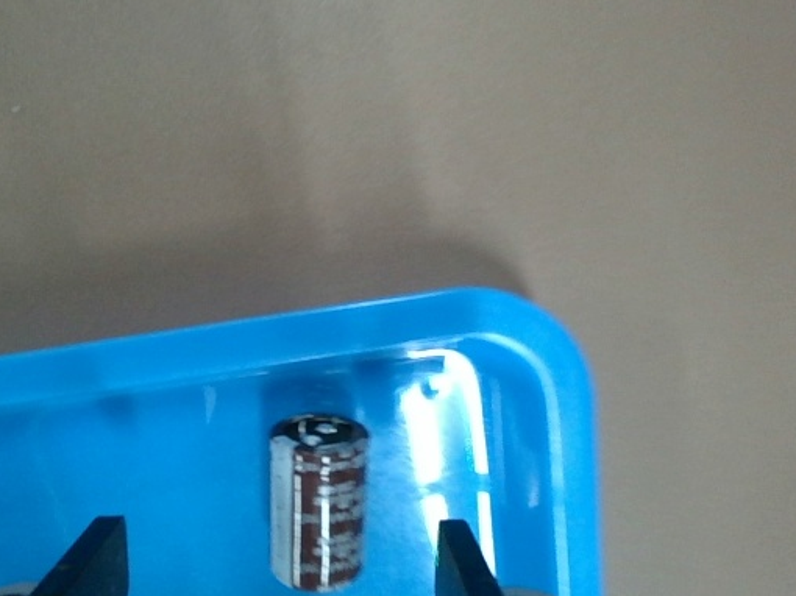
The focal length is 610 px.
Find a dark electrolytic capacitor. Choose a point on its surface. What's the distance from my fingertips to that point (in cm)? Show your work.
Where the fingertips would meet: pixel (280, 559), depth ≈ 16.4 cm
Dark electrolytic capacitor: pixel (319, 450), depth ≈ 17.0 cm
Forward = object depth - fingertip depth = 17.0 - 16.4 = 0.6 cm
Right of the fingertips ≈ 1.0 cm
Down from the fingertips ≈ -2.9 cm
Total distance = sqrt(forward^2 + right^2 + down^2) = sqrt(0.6^2 + 1.0^2 + (-2.9)^2) = 3.1 cm
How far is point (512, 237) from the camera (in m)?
0.19
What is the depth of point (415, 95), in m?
0.18
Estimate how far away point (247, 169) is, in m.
0.18
